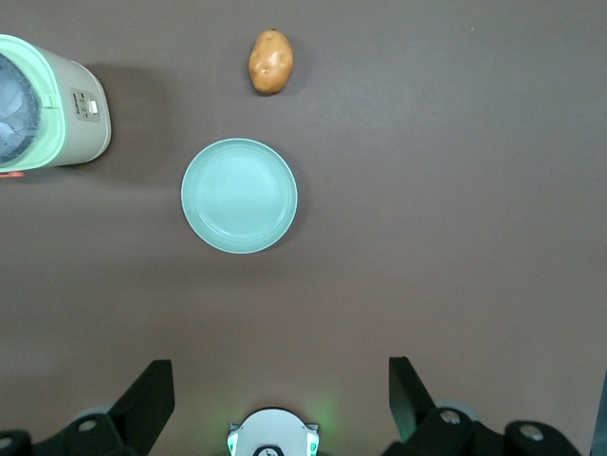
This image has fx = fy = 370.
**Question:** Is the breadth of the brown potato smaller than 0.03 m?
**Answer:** No

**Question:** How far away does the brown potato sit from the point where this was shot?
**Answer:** About 0.549 m from the camera.

